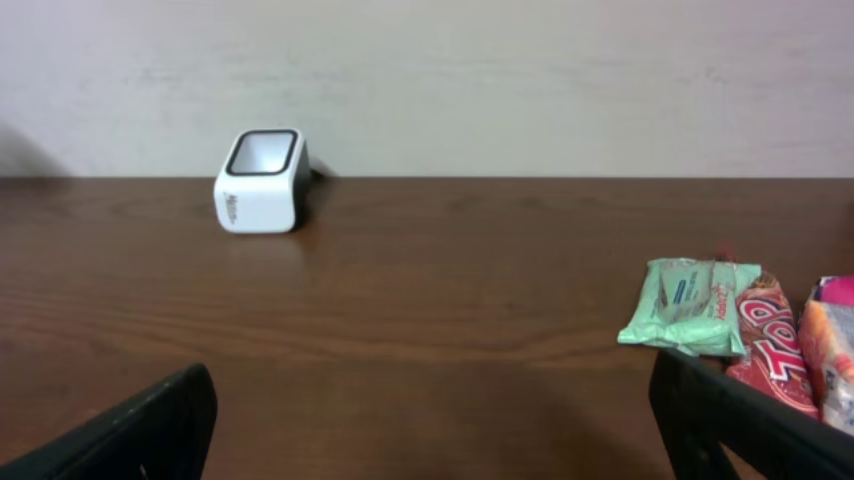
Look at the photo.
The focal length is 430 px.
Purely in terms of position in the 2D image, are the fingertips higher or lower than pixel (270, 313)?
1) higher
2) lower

2) lower

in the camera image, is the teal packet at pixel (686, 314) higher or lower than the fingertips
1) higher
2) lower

1) higher

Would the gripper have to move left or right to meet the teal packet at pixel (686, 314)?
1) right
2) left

1) right

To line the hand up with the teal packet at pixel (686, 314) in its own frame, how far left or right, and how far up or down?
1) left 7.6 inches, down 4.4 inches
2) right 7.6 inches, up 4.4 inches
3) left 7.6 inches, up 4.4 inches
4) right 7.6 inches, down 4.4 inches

4) right 7.6 inches, down 4.4 inches

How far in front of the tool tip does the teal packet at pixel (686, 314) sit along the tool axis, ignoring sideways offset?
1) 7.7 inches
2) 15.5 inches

1) 7.7 inches

